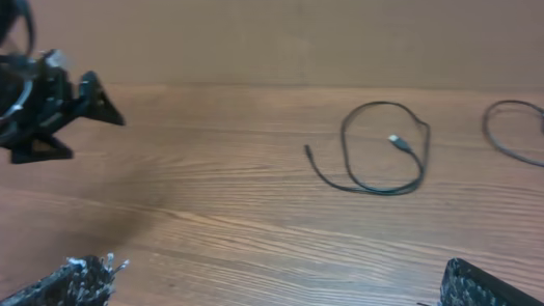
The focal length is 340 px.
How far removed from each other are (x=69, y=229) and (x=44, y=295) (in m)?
0.641

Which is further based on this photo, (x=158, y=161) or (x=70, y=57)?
(x=70, y=57)

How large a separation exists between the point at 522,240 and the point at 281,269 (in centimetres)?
34.6

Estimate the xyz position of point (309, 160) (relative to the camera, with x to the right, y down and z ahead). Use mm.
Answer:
(72, 14, 637)

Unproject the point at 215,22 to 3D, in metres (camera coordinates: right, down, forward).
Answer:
(-0.125, -0.289, 0.743)

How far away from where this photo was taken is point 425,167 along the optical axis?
580 mm

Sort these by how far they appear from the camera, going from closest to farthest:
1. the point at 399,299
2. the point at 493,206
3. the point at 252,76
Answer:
the point at 399,299 < the point at 493,206 < the point at 252,76

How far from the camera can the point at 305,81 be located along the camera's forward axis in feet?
2.599

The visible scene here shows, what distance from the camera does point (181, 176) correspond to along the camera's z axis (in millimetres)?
661

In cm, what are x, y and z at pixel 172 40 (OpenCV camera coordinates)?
(-23.7, -26.8, 80.6)

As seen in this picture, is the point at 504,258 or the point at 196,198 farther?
the point at 196,198

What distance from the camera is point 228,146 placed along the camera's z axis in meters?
0.698

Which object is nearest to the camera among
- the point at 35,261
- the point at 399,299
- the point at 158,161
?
the point at 399,299

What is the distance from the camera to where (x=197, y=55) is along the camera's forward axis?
81.7cm

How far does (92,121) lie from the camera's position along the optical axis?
83.7 cm

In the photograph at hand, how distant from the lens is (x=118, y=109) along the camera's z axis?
33.78 inches

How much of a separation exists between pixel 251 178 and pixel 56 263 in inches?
14.04

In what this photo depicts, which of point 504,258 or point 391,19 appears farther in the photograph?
point 391,19

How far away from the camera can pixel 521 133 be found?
1.959 ft

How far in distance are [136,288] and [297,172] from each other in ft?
1.058

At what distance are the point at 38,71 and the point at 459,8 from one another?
2.191 ft

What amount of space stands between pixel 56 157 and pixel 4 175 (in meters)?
0.411

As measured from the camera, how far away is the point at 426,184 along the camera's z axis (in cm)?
55.8
